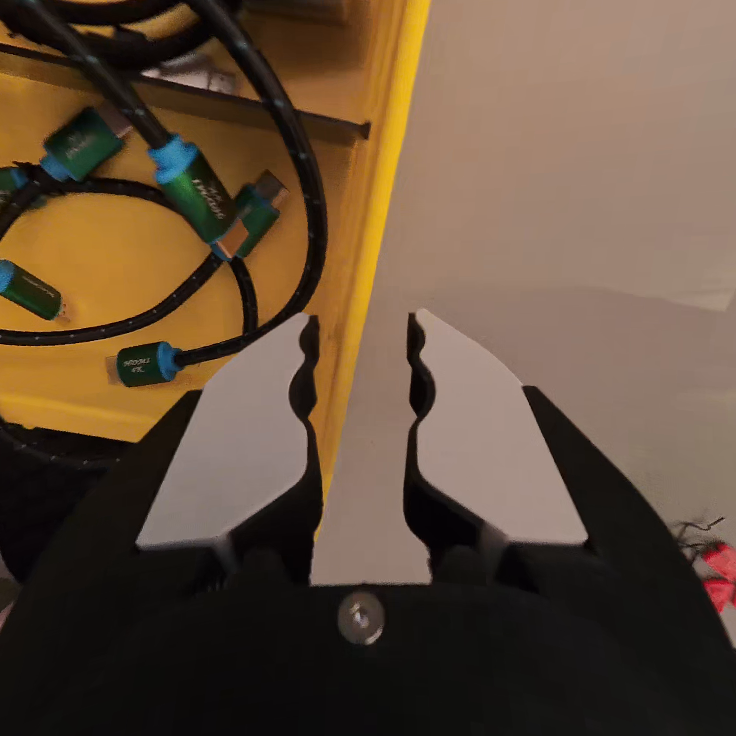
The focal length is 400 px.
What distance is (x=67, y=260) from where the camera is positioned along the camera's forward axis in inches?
7.90

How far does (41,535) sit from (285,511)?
28.5cm

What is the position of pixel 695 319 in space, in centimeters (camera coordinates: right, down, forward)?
(18.0, -2.8, 21.7)

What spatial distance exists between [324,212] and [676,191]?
0.585 feet

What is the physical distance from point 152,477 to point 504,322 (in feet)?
0.620

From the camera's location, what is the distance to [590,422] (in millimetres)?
246

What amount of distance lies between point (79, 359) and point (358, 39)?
0.681 ft

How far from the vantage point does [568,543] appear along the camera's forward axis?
0.065 metres

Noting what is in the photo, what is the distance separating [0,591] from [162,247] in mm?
420

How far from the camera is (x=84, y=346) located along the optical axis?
0.218 meters

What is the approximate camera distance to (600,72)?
0.542 ft

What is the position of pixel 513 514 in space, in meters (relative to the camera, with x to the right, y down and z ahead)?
(0.024, 0.024, 0.069)

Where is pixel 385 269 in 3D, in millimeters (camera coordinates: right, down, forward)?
(10, -53, 205)

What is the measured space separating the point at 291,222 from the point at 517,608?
17.8 centimetres

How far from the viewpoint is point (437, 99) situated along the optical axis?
170 mm

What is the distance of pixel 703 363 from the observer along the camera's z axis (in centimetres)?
24.0

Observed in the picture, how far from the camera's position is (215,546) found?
6.5 cm

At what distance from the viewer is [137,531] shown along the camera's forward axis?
6.6cm
